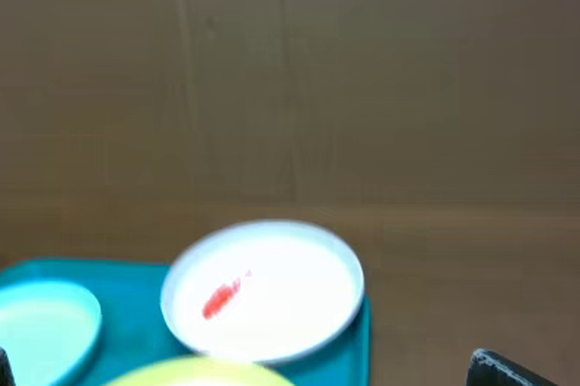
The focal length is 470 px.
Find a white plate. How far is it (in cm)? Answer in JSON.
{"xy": [264, 283], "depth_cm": 46.5}
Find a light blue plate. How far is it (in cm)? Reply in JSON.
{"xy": [38, 318], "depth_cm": 47.0}
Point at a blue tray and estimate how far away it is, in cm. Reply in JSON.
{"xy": [330, 373], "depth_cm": 36.4}
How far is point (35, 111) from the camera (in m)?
0.769
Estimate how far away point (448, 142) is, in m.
0.580
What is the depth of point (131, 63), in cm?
67.8
